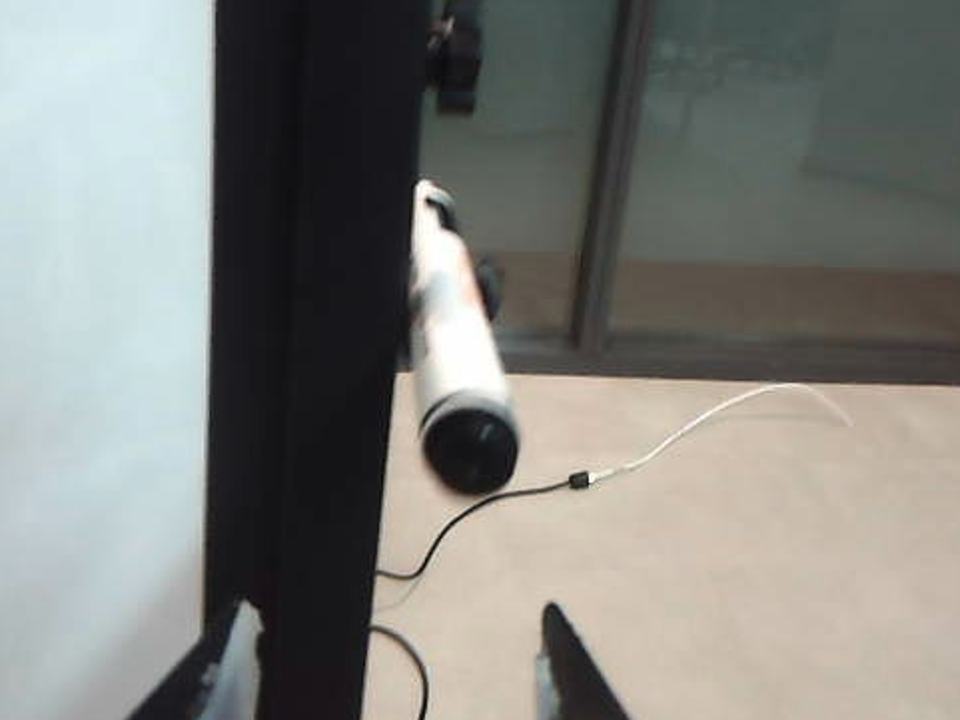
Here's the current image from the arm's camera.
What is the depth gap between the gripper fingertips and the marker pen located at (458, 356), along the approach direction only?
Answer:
Estimated 2 in.
